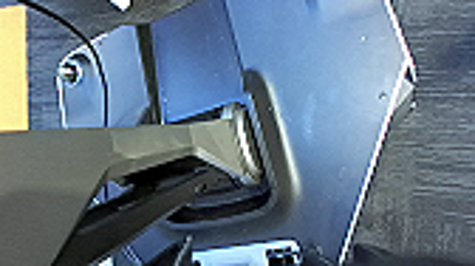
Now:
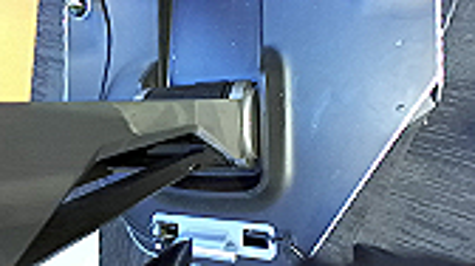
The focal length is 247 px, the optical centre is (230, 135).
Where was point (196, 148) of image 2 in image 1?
[199, 171]
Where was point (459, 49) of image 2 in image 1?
[422, 37]
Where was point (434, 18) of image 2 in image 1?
[386, 12]
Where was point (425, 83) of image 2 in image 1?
[397, 69]
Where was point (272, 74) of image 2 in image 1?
[257, 92]
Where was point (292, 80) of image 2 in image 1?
[277, 94]
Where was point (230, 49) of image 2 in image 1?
[215, 80]
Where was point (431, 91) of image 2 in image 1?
[405, 74]
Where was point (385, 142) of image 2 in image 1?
[379, 132]
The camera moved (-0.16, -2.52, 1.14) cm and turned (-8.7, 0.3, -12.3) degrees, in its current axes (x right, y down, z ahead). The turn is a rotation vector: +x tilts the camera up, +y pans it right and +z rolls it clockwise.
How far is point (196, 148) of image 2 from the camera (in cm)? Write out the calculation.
Same point in image 1: (199, 171)
Lens distortion: small
Corrected for the turn = (199, 171) rotated by (8.7, -0.3, 12.3) degrees = (195, 126)
Disparity in y = 126 - 148 = -22 px
Pixels from centre = 126 - 135 = -9 px
Depth = (focal length * move down - pixels from centre * move ahead) / disparity = (247 * (-2.52) - (-9) * 1.14) / (-22) = (-622.44 - (-10.26)) / (-22) = -612.18 / (-22) = 27.8 cm
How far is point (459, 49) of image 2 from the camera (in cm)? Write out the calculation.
Same point in image 1: (422, 37)
Lens distortion: small
Corrected for the turn = (422, 37) rotated by (8.7, -0.3, 12.3) degrees = (453, 39)
Disparity in y = 39 - 49 = -10 px
Pixels from centre = 39 - 135 = -96 px
Depth = (focal length * move down - pixels from centre * move ahead) / disparity = (247 * (-2.52) - (-96) * 1.14) / (-10) = (-622.44 - (-109.44)) / (-10) = -513 / (-10) = 51.3 cm
